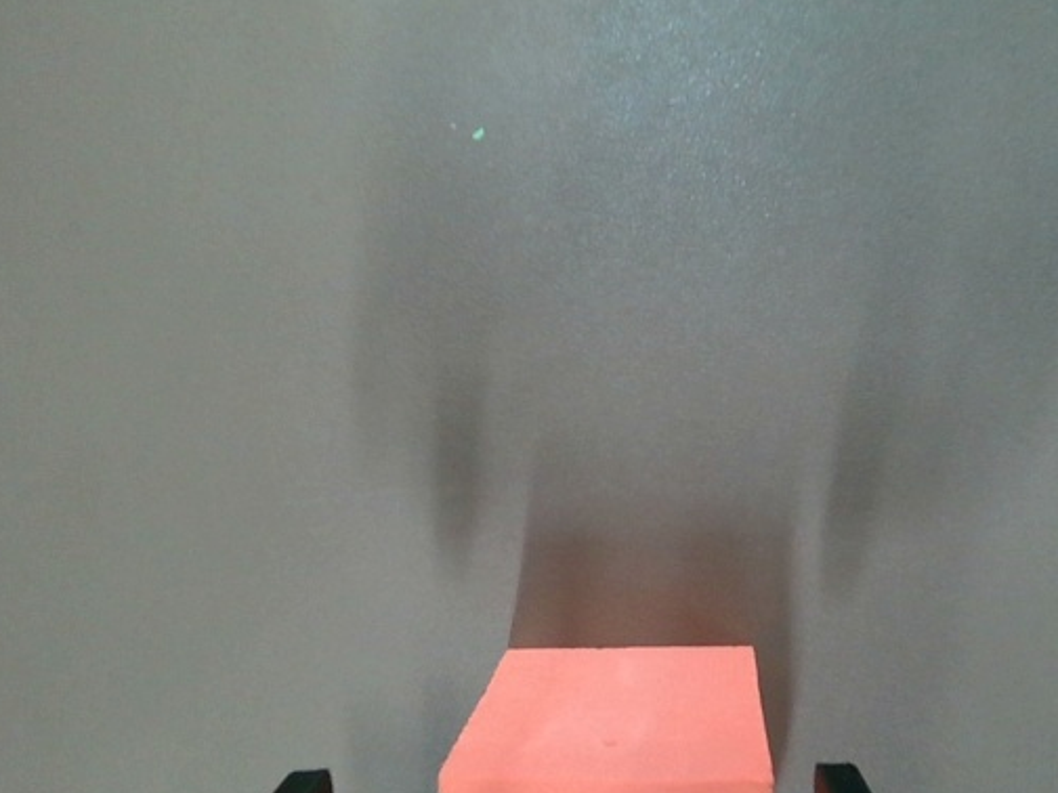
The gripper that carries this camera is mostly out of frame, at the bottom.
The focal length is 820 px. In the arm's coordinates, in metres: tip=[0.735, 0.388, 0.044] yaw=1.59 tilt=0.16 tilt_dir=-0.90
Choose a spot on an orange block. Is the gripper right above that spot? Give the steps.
Orange block: pixel (607, 781)
Where the gripper would land: (574, 781)
Offset right in the picture ~ 0.009 m
Offset up in the picture ~ 0.011 m
Picture right, in the arm's axes = (cos(yaw), sin(yaw)) = (cos(1.59), sin(1.59)) = (-0.019, 1.000)
Picture up, in the arm's axes = (-sin(yaw), cos(yaw)) = (-1.000, -0.019)
Move = offset right * picture right + offset up * picture up = 0.009 * (-0.019, 1.000) + 0.011 * (-1.000, -0.019) = (-0.011, 0.009) m
Target = tip + move = (0.735, 0.388) + (-0.011, 0.009) = (0.724, 0.397) m
Distance to move = sqrt((-0.011)**2 + 0.009**2) = 0.014 m
Lined up (within 0.02 m)? 0.014 < 0.02, so yes
